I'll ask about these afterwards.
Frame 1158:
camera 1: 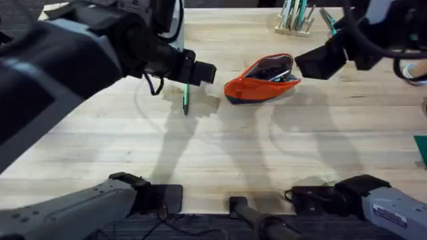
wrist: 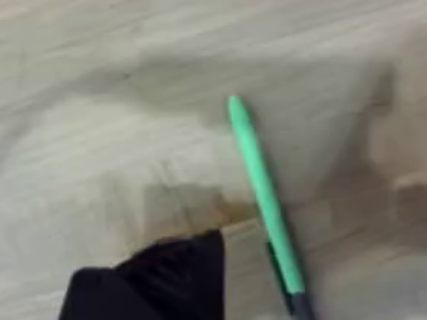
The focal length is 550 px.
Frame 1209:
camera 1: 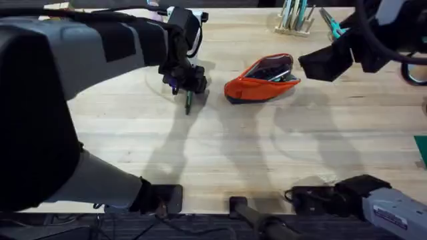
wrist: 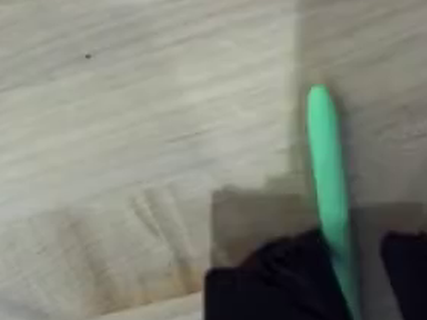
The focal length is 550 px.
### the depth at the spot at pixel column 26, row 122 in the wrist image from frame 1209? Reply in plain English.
The z-distance from the camera to the spot at pixel column 26, row 122 in the wrist image from frame 1209 is 19 centimetres.

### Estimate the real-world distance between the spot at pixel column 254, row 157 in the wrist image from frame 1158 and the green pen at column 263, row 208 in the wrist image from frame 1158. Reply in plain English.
The vector from the spot at pixel column 254, row 157 in the wrist image from frame 1158 to the green pen at column 263, row 208 in the wrist image from frame 1158 has a length of 3 centimetres.

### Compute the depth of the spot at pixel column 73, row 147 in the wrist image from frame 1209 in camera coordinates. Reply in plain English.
The spot at pixel column 73, row 147 in the wrist image from frame 1209 is at a depth of 20 centimetres.

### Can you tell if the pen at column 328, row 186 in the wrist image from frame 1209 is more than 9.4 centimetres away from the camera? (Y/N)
Y

